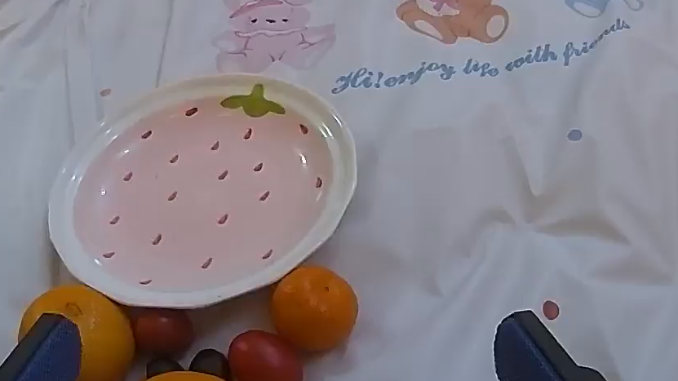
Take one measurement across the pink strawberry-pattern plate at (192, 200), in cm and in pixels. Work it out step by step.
True span: about 19.6 cm
Edges: (53, 243), (351, 138)
Span in the image = sqrt((351 - 53)^2 + (243 - 138)^2) = 316 px
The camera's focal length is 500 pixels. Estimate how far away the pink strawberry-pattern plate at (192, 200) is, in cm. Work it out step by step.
Depth = focal length * true span / span in the image = 500 * 19.6 / 316 = 31.0 cm
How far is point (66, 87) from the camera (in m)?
0.41
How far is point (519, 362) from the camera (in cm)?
9.2
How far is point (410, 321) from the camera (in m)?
0.24
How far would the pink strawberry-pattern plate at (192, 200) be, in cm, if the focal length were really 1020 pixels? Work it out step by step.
Depth = focal length * true span / span in the image = 1020 * 19.6 / 316 = 63.3 cm
